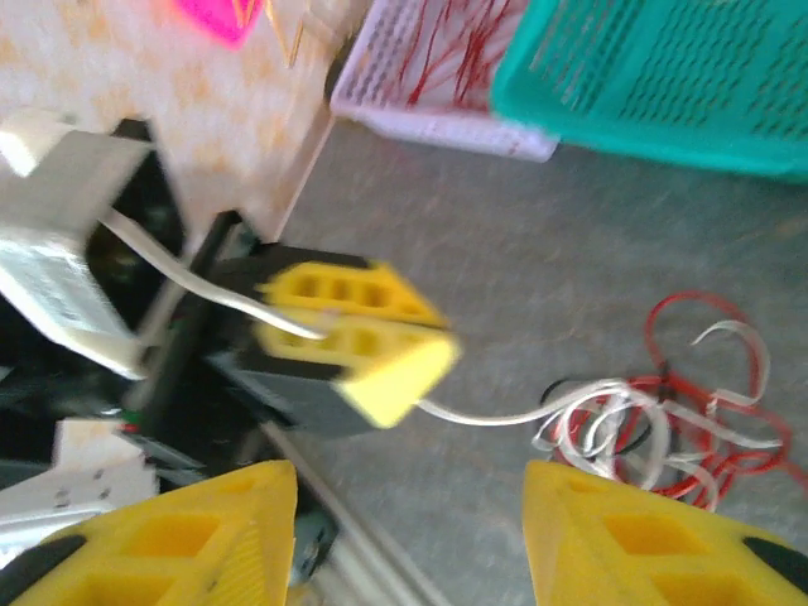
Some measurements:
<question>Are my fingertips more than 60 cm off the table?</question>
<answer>No.</answer>
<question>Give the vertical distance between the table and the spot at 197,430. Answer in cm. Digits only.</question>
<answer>28.3</answer>
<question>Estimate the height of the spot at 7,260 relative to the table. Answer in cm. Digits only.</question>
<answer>34.6</answer>
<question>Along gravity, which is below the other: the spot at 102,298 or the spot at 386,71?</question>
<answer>spot at 386,71</answer>
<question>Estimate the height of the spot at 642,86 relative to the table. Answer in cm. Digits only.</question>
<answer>0.0</answer>
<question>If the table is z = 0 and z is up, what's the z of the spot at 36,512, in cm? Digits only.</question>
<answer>23.1</answer>
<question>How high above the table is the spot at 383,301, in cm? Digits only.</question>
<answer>24.6</answer>
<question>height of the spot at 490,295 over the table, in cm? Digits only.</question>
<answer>0.0</answer>
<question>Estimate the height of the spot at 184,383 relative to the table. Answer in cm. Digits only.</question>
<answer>29.3</answer>
